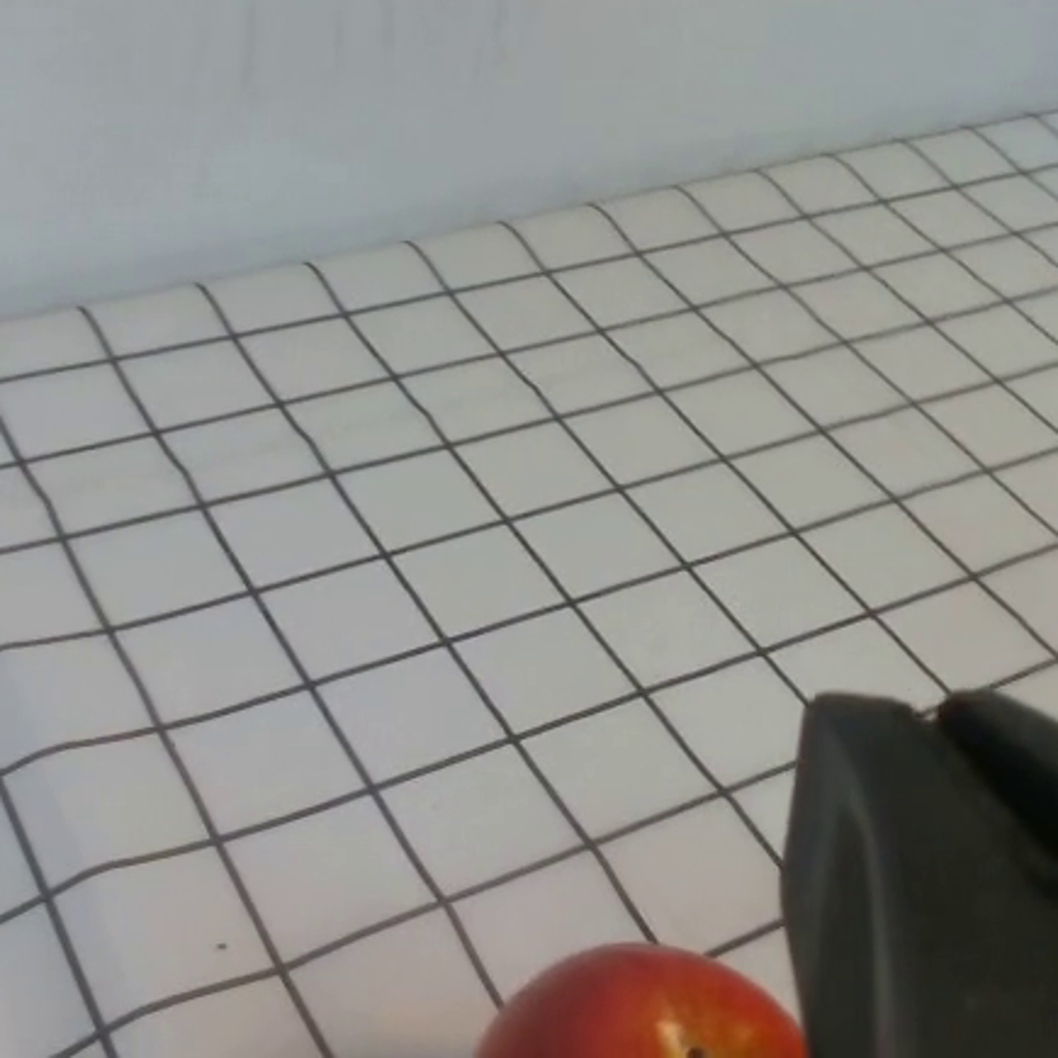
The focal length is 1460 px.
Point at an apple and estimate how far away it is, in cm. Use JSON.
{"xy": [640, 1008], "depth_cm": 30.3}
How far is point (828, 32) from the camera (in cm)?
65.6
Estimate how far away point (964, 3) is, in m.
0.69
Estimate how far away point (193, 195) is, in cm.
55.8
